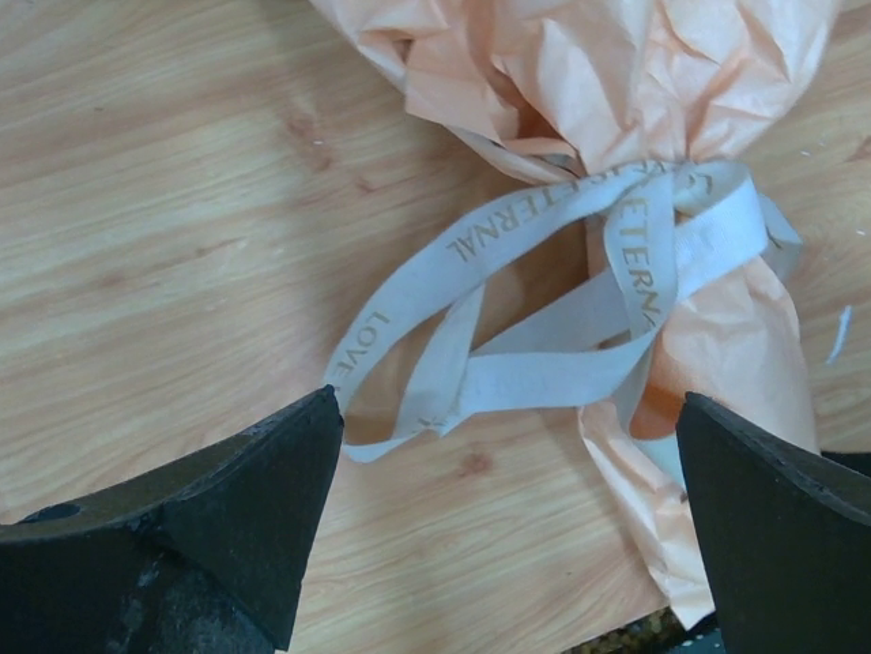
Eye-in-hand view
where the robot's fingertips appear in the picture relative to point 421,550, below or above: above
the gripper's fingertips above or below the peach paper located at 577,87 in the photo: below
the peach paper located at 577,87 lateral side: right
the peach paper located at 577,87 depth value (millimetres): 206
